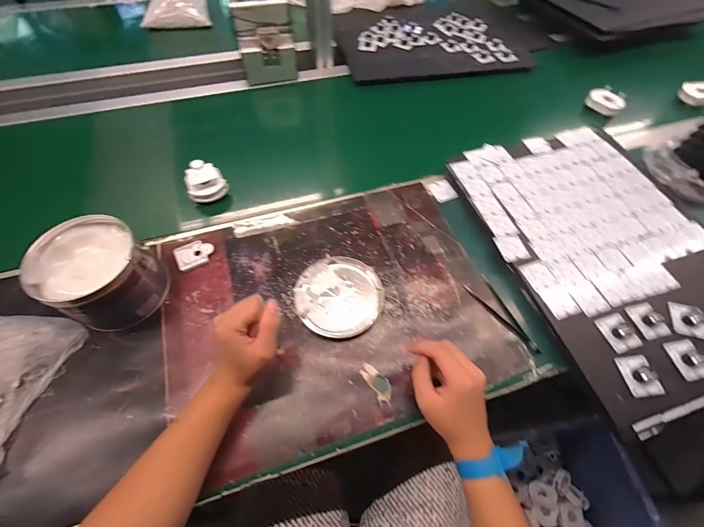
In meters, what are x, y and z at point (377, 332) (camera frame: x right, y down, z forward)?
(0.037, 0.099, 0.468)

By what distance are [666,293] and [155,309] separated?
759 mm

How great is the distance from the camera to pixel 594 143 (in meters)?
0.66

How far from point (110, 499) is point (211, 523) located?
0.60 m

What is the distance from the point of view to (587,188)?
1.948 feet

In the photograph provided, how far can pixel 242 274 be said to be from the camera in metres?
0.52

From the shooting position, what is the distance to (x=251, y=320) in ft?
1.18

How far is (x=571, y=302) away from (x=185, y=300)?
22.44 inches

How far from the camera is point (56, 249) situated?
43.7cm

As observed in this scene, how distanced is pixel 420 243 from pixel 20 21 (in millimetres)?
1510

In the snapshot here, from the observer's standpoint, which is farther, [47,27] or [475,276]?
[47,27]

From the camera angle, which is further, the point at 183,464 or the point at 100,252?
the point at 100,252

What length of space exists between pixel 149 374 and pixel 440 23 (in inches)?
43.79

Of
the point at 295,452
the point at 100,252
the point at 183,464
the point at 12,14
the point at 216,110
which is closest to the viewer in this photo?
the point at 183,464

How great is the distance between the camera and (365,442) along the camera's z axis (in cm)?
40.1

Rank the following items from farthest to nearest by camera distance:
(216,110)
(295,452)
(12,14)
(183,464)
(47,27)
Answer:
(47,27)
(12,14)
(216,110)
(295,452)
(183,464)

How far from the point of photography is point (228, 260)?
0.53m

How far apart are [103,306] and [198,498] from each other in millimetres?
258

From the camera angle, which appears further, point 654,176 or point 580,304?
point 654,176

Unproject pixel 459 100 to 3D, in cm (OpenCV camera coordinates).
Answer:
(27.7, -42.0, 84.2)

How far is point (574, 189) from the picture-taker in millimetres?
590

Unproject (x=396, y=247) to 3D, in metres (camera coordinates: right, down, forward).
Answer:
(0.075, -0.027, 0.550)

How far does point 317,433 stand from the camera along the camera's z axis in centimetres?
40.3
